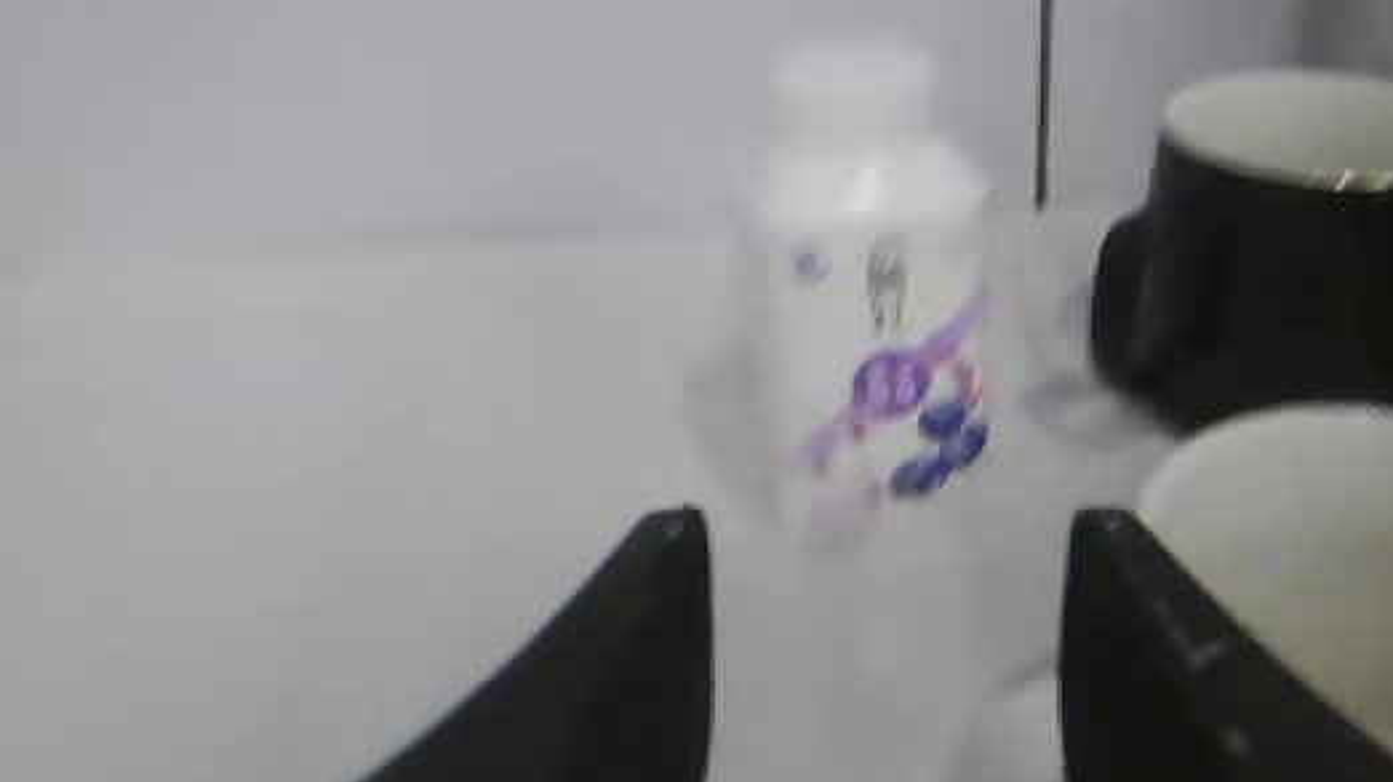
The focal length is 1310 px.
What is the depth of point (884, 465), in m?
0.317
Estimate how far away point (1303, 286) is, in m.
0.331
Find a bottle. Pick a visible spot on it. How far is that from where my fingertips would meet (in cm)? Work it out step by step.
Where the fingertips would meet: pixel (879, 597), depth ~ 12.0 cm
Bottle: pixel (868, 204), depth ~ 29.1 cm
Ahead = object depth - fingertip depth = 29.1 - 12.0 = 17.1 cm
Right of the fingertips ~ 0.1 cm
Down from the fingertips ~ -4.2 cm
Distance = sqrt(ahead**2 + right**2 + down**2) = sqrt(17.1**2 + 0.1**2 + (-4.2)**2) = 17.6 cm
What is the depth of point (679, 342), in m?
0.422
